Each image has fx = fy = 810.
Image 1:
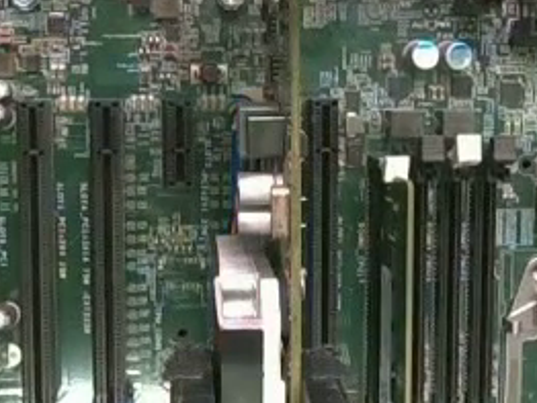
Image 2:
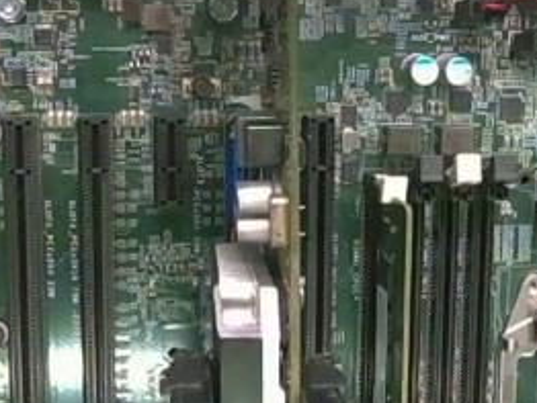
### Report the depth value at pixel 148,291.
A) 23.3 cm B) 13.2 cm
A

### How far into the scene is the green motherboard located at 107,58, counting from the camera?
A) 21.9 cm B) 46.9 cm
A

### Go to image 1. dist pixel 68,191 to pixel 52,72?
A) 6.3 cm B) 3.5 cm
B

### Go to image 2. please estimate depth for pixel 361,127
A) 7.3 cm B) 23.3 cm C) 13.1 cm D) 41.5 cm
B

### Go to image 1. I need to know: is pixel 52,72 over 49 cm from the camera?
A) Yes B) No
B

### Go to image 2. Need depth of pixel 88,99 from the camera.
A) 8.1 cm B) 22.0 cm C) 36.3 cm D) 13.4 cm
B

